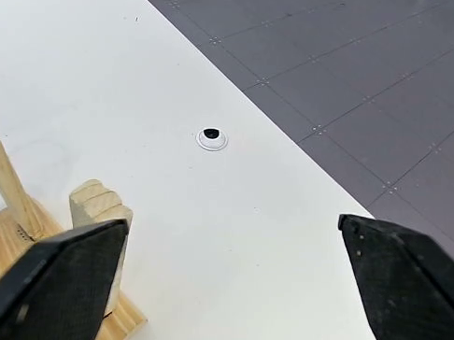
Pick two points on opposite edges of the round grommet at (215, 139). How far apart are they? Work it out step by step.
Physical span ≈ 5.3 cm
Edge pixels: (197, 139), (227, 139)
Apparent span = 227 − 197 = 30 px
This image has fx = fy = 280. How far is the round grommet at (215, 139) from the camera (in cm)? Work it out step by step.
Depth = focal length × physical span / apparent span = 280 × 5.3 / 30 = 49.5 cm
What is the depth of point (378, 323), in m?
0.08
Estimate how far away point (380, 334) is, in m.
0.08
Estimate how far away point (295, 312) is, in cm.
36.8
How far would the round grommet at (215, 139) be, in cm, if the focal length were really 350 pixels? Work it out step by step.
Depth = focal length × physical span / apparent span = 350 × 5.3 / 30 = 61.8 cm
